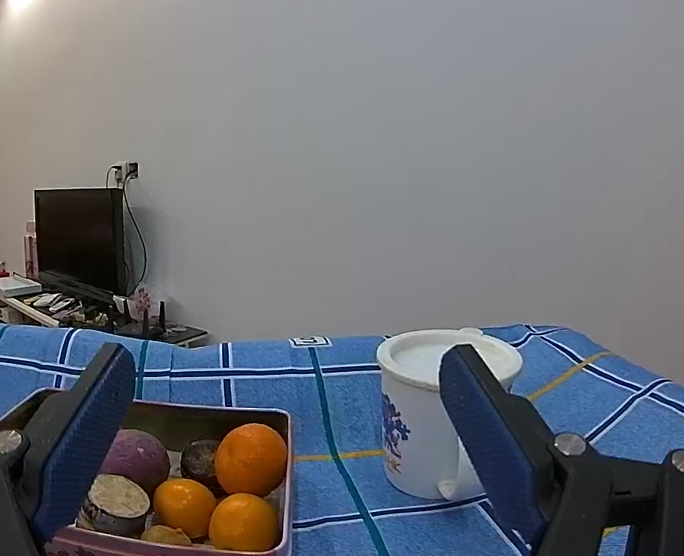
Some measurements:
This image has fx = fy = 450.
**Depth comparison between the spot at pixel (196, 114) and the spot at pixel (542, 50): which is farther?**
The spot at pixel (196, 114) is further.

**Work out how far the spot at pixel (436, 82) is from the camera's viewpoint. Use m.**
Maybe 1.17 m.

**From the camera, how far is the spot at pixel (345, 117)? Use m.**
Around 1.31 m.

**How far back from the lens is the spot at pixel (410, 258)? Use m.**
I'd say 1.29 m.

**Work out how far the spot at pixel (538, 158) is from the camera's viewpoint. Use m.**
It's 1.08 m away.

